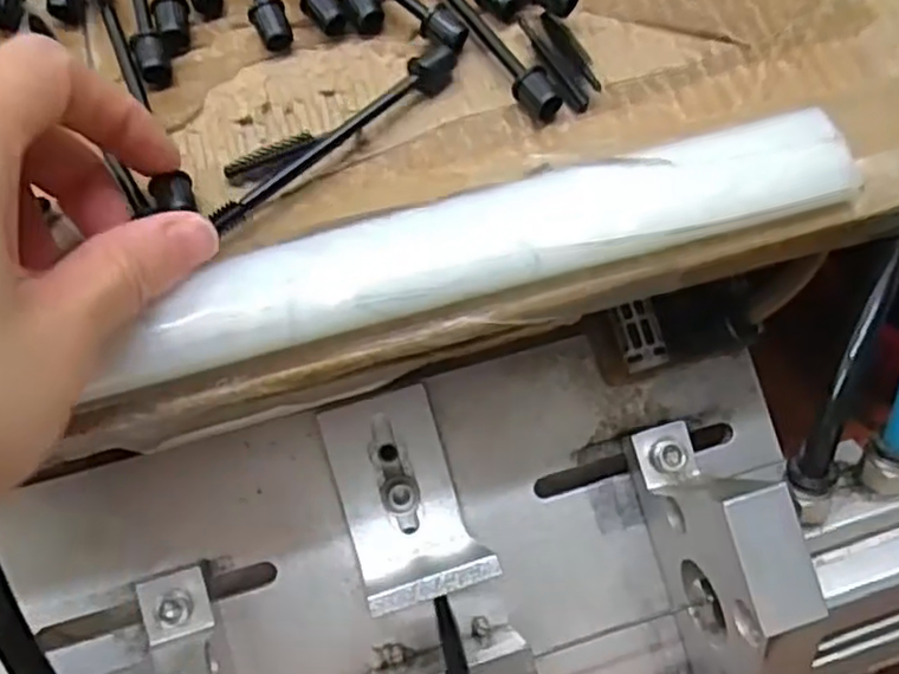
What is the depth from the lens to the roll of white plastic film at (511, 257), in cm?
19.8
